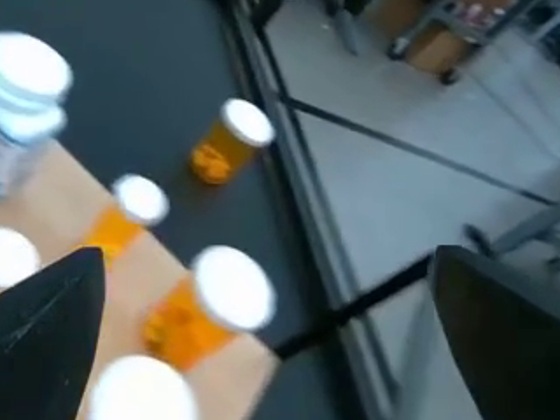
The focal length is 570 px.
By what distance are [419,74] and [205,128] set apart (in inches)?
138.47

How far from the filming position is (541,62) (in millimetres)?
5495

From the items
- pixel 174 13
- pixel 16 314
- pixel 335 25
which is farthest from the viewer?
pixel 335 25

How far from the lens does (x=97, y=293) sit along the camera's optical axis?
0.100 meters

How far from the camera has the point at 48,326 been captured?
0.077 metres

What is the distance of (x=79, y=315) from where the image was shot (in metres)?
0.090

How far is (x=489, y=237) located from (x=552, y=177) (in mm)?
1585

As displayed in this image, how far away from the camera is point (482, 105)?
13.917 feet

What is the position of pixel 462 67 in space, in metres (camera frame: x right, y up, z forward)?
(1.252, 0.994, 4.030)

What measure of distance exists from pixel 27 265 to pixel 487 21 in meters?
4.041

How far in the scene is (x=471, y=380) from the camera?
99 mm

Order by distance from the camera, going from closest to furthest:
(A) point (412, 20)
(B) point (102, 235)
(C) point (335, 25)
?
(B) point (102, 235) < (C) point (335, 25) < (A) point (412, 20)

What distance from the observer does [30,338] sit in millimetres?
72

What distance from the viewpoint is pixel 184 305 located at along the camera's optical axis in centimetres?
28.9

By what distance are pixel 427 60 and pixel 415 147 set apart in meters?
1.094

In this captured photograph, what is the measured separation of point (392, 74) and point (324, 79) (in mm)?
803

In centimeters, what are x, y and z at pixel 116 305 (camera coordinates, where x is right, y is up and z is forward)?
(-9.3, -5.4, 31.4)

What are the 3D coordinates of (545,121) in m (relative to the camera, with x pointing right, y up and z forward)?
(2.217, 0.757, 5.015)

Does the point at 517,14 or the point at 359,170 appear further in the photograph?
the point at 517,14

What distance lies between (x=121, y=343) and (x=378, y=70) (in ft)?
10.761

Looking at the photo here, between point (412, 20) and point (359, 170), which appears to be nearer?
point (359, 170)

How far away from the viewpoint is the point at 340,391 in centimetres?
45.2

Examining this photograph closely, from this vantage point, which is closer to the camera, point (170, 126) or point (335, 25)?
point (170, 126)
